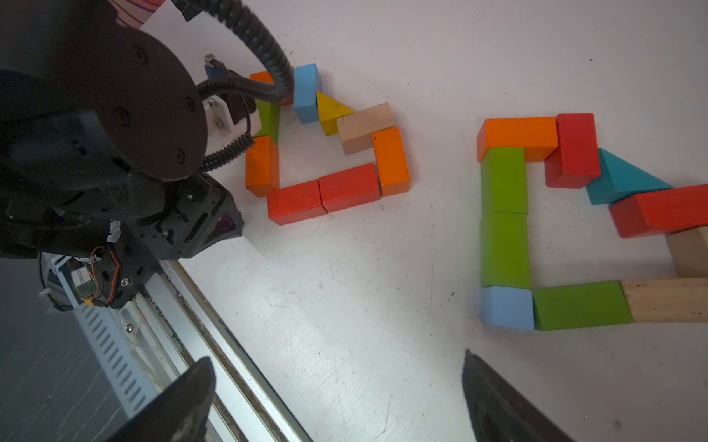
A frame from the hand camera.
direct distance the point at (328, 24)–the point at (285, 420) (m) = 0.468
direct distance the point at (269, 167)–the point at (462, 53) (m) = 0.271
direct distance the point at (571, 339)–the point at (355, 223) (m) = 0.217
less depth (the point at (285, 420) vs the point at (462, 53)) = point at (285, 420)
proximity winner the point at (571, 339) vs the point at (374, 35) = point at (571, 339)
the point at (355, 223) depth from viewpoint (m) = 0.294
farther from camera (the point at (269, 167) vs the point at (328, 24)) = point at (328, 24)
